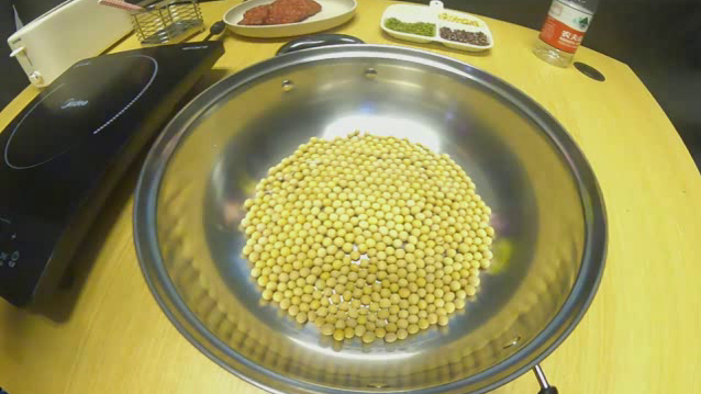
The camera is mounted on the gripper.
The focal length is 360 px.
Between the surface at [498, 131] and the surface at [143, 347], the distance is 28.5 cm.
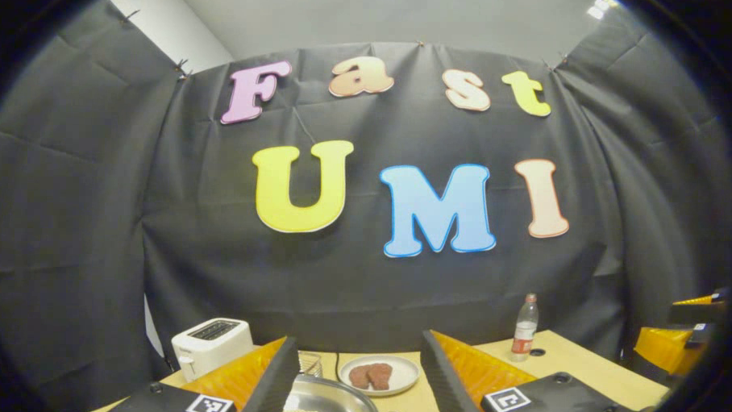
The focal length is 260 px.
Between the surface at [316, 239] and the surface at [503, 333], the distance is 73.3 cm.
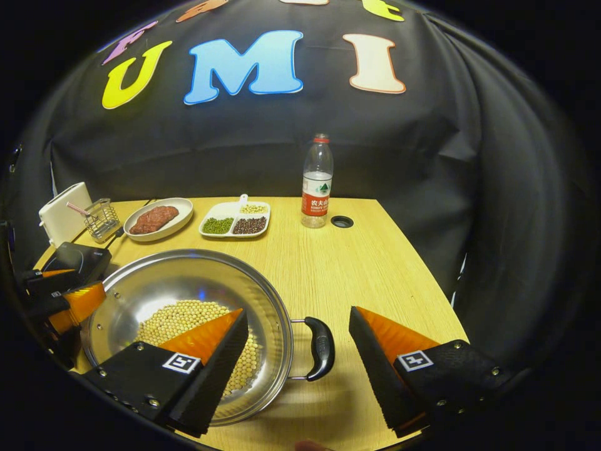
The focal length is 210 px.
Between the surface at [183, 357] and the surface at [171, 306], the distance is 20.6 cm.
